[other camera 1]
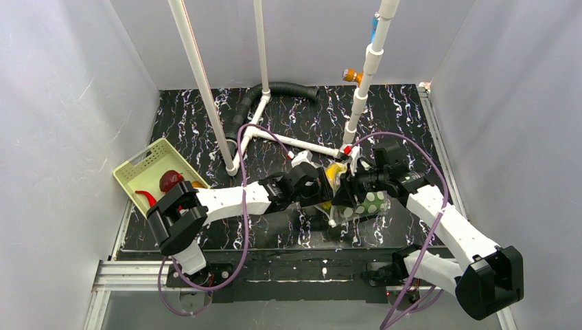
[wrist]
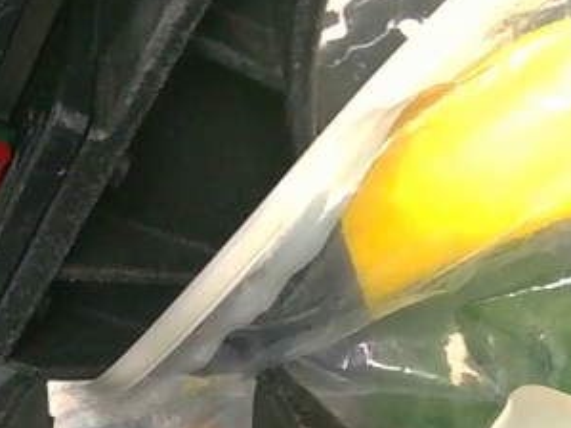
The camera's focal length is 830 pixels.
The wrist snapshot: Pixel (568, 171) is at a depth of 150 millimetres.
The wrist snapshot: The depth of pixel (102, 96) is 107 millimetres.
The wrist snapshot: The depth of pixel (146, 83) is 102 millimetres.
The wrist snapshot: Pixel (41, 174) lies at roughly 107 millimetres from the camera.
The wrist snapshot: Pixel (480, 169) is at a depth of 151 millimetres.
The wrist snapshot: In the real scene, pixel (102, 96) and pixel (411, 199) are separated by 67 millimetres, point to point.
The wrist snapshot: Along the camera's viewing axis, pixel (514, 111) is 150 millimetres out.
